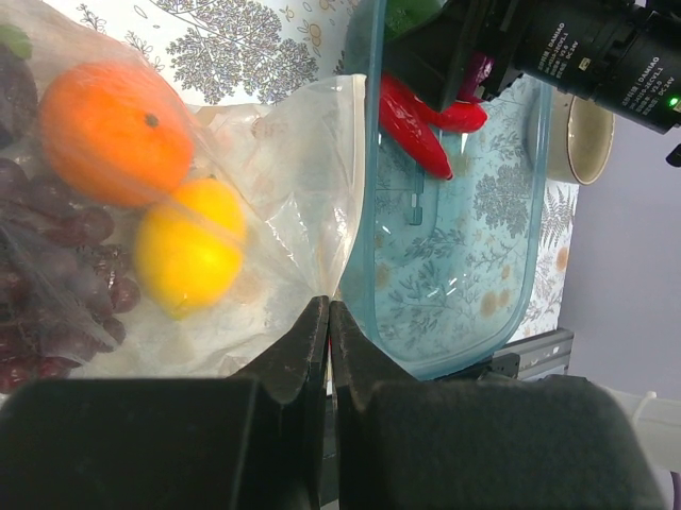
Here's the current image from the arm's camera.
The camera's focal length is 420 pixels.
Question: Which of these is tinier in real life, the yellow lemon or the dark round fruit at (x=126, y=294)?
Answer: the dark round fruit

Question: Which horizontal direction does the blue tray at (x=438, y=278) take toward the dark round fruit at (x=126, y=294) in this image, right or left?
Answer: left

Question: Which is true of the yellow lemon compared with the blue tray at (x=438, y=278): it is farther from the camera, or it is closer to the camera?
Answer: closer

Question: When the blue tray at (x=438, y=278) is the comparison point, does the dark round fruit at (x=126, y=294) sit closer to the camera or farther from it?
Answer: closer

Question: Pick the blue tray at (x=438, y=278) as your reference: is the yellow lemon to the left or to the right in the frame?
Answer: left

